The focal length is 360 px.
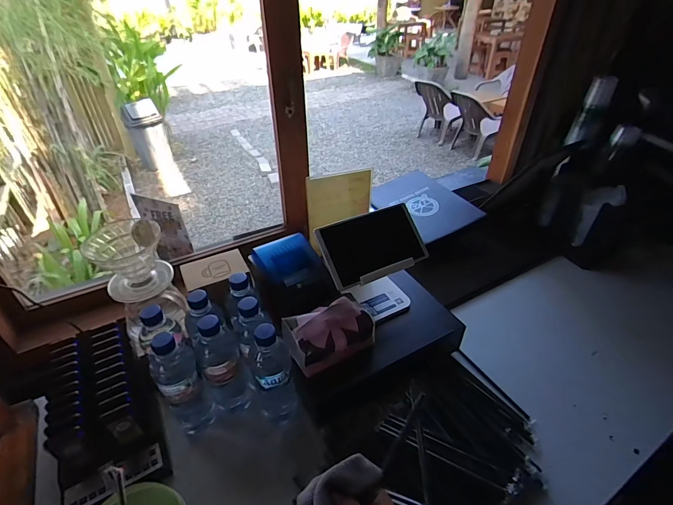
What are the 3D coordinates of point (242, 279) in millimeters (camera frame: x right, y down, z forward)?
(-162, 46, 618)

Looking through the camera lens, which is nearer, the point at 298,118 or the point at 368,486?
the point at 368,486

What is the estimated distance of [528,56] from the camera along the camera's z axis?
39.91 inches

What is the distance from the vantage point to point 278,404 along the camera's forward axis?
2.151ft

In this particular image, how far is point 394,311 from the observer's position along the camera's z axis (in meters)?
0.730

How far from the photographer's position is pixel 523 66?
3.360 feet

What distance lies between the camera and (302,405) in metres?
0.657

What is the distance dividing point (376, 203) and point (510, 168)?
46.9cm

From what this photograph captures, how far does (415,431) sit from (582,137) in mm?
947

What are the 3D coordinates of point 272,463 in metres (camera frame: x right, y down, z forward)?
(-0.105, 0.345, 0.591)

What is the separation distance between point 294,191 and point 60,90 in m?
2.239

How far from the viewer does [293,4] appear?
0.683 metres

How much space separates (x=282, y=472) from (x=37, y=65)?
2.615 m

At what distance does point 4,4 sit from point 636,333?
313.0 centimetres

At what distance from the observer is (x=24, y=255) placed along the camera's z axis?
88.49 inches

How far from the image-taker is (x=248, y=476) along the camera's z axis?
579mm

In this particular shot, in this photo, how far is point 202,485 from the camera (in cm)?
56.6

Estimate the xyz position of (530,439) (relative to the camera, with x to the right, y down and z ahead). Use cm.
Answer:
(32.5, 31.2, 60.4)

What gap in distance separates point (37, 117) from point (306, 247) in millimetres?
2411

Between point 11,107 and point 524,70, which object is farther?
point 11,107

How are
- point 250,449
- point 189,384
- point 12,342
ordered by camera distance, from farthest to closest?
point 12,342
point 250,449
point 189,384

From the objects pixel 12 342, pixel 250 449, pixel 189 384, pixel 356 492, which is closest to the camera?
pixel 356 492

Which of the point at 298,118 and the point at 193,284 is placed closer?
the point at 193,284
